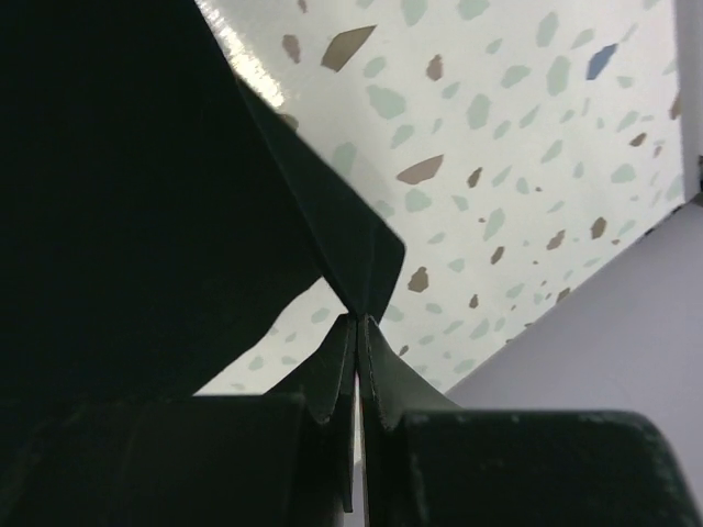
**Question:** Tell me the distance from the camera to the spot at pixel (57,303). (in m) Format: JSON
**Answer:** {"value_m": 0.181}

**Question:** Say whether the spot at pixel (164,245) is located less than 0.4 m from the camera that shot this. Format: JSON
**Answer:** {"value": true}

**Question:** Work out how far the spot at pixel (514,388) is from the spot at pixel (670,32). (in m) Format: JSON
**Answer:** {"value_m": 0.277}

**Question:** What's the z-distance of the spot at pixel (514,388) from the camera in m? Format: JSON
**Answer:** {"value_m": 0.377}

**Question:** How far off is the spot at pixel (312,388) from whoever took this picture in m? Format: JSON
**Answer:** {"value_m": 0.082}

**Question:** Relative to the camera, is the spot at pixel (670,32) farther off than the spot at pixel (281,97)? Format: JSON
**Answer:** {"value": true}

